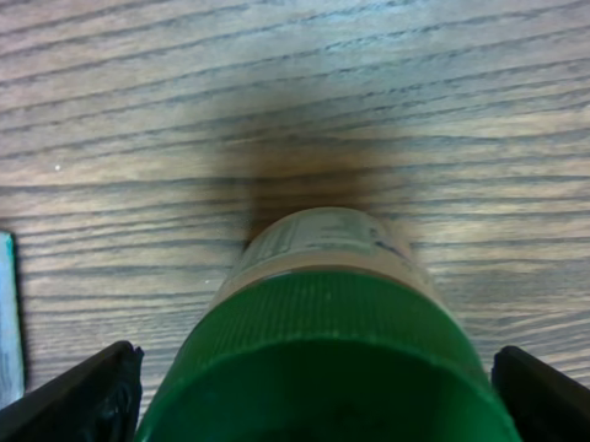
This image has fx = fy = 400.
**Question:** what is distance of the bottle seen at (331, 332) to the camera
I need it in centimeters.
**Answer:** Maybe 5.7cm.

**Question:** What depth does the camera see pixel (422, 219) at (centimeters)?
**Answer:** I'd say 13.4cm.

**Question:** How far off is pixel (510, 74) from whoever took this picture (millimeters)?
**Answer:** 120mm or so.

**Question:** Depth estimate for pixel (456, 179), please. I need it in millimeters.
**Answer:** Pixel (456, 179) sits about 130mm away.

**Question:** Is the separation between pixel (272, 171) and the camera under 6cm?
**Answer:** no

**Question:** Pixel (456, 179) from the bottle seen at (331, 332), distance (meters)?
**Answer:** It's about 0.093m.

